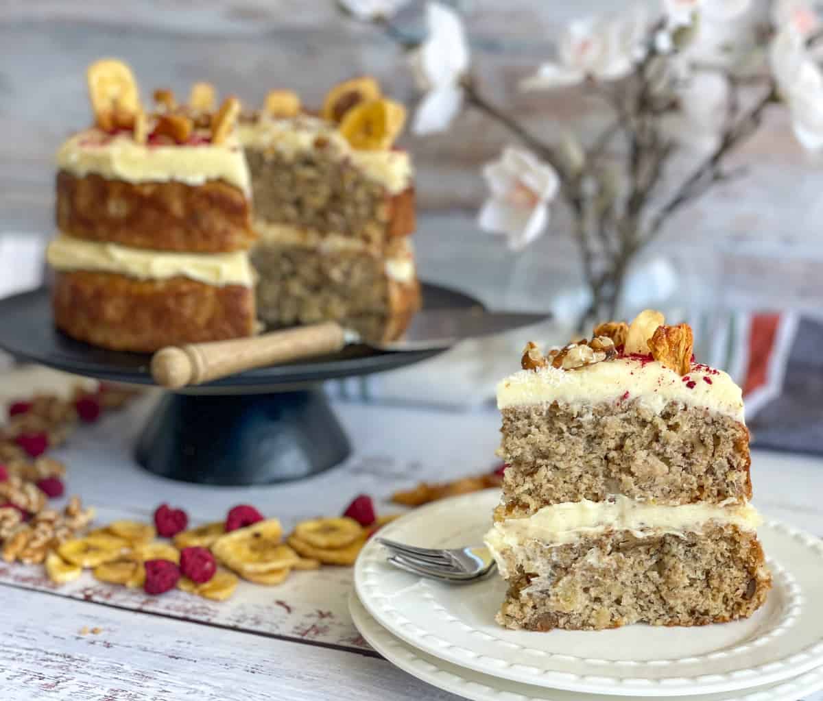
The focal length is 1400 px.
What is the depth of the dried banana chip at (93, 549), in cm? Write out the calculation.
Edge pixels: (60, 556), (128, 544)
Real span ≈ 3.3 cm
Span in pixels = √((128 − 60)² + (556 − 544)²) = 69 px
Distance from the camera = focal length × real span / span in pixels = 1400 × 3.3 / 69 = 67.0 cm
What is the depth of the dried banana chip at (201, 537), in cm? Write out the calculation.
Edge pixels: (173, 543), (225, 532)
Real span ≈ 2.6 cm
Span in pixels = √((225 − 173)² + (543 − 532)²) = 53 px
Distance from the camera = focal length × real span / span in pixels = 1400 × 2.6 / 53 = 68.7 cm
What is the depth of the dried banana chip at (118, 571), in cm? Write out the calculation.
Edge pixels: (91, 571), (144, 574)
Real span ≈ 2.4 cm
Span in pixels = √((144 − 91)² + (574 − 571)²) = 53 px
Distance from the camera = focal length × real span / span in pixels = 1400 × 2.4 / 53 = 63.4 cm
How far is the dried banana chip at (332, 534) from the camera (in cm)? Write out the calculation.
Edge pixels: (292, 532), (365, 532)
Real span ≈ 3.6 cm
Span in pixels = 365 − 292 = 73 px
Distance from the camera = focal length × real span / span in pixels = 1400 × 3.6 / 73 = 69.0 cm
